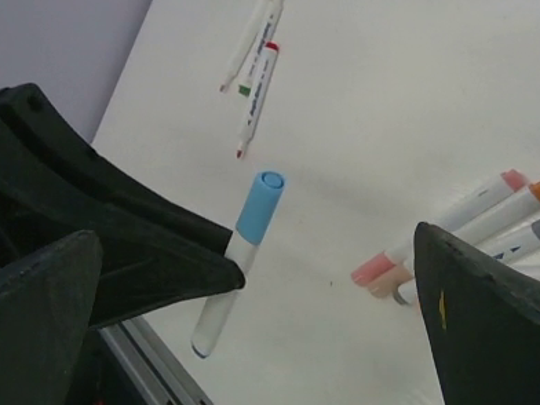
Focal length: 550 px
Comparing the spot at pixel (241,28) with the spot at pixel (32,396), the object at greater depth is the spot at pixel (241,28).
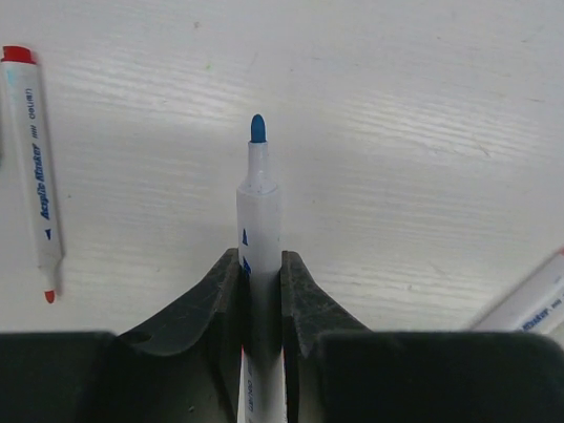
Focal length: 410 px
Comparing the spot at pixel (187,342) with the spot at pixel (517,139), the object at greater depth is the spot at pixel (517,139).
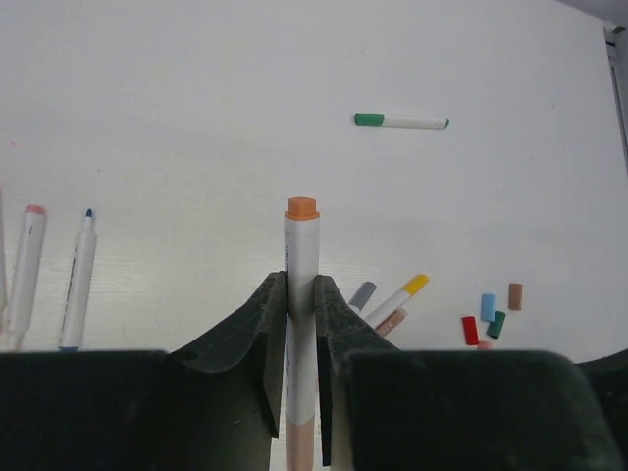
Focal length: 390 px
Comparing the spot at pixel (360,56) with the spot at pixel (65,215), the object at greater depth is the spot at pixel (360,56).
